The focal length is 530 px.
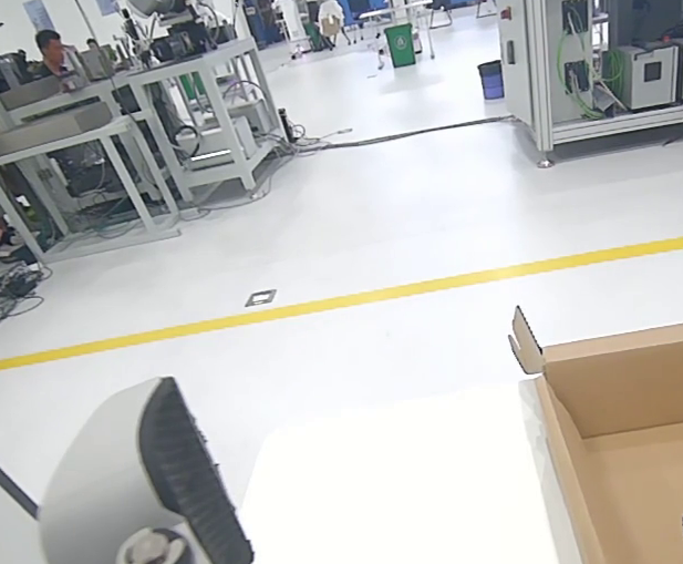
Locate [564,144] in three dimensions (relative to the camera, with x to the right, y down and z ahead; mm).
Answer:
(1294, -817, 3155)

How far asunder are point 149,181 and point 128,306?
52.89 inches

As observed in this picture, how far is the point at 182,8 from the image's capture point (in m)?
3.711

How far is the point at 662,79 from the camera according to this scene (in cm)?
269.5

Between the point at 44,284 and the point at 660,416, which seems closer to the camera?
the point at 660,416

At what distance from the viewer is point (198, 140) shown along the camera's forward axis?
3.873m

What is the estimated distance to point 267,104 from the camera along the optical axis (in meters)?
4.348

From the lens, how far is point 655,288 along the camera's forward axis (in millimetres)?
1707

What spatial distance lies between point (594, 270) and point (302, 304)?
1.170m

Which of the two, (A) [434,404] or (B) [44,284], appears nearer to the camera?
(A) [434,404]

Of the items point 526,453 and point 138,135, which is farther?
point 138,135

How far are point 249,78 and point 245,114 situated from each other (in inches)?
15.92

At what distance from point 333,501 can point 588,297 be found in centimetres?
163.7

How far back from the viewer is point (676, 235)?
1.973 meters

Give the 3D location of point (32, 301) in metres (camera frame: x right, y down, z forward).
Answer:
(-1.622, 0.121, 3.142)

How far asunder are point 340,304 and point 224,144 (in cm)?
206.1

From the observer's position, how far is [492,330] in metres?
1.761

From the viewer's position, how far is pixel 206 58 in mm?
3517

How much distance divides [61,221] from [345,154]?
1.942 meters

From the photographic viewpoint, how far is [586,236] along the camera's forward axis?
215.4 centimetres

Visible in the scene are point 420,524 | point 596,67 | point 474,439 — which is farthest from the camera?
point 596,67

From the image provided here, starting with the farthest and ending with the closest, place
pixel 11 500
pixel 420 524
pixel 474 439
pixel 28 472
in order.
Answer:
pixel 28 472, pixel 11 500, pixel 474 439, pixel 420 524

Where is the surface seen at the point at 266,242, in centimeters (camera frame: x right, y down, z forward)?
(-38.4, -19.7, 301.5)
